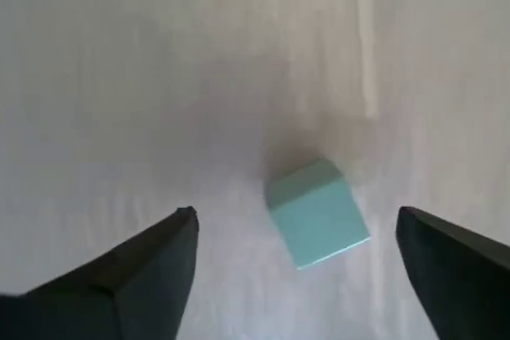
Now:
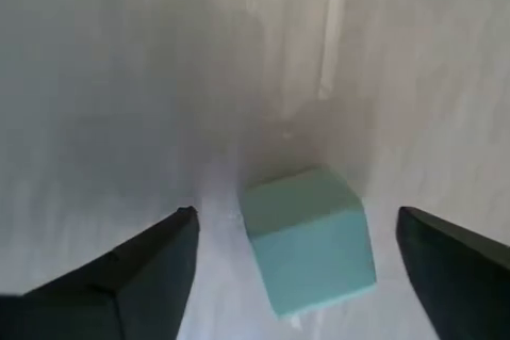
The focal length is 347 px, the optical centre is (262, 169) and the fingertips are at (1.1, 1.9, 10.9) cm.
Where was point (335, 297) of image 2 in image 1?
[340, 249]
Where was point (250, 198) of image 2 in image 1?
[271, 187]
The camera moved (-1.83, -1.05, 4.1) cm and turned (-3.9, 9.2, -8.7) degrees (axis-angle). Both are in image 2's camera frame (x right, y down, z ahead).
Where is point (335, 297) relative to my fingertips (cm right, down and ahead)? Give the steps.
Match in image 1: (340, 249)
Lens distortion: small
Without the rotation = (340, 249) rotated by (3.9, -9.2, 8.7) degrees = (272, 230)
Parallax in y = 230 - 297 = -67 px
Pixels from centre = 230 - 169 = 61 px
Depth = (focal length * move down - pixels from centre * move ahead) / parallax = (347 * (-1.05) - 61 * 4.1) / (-67) = (-364.35 - 250.1) / (-67) = -614.45 / (-67) = 9.2 cm
Right of the camera = (x - centre x) * depth / focal length = (335 - 262) * 9.2 / 347 = 1.9 cm
Down from the camera = (y - centre y) * depth / focal length = (297 - 169) * 9.2 / 347 = 3.4 cm
Offset = (right, down, depth) - fingertips = (1.9, 3.4, 9.2) - (1.1, 1.9, 10.9) = (0.8, 1.5, -1.7) cm
Would closing now pinch that exact spot? yes
